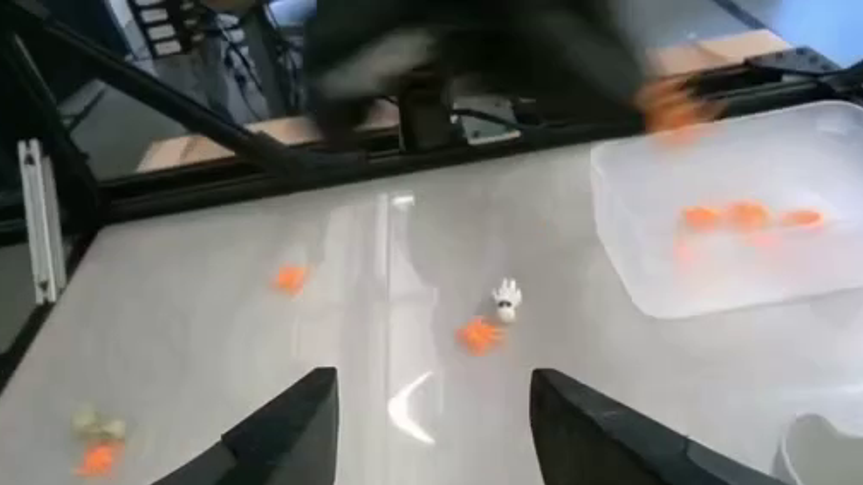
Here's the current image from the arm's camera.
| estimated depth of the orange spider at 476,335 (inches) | 14.9 |
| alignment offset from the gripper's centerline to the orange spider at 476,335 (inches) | right: 1.7, down: 3.8 |
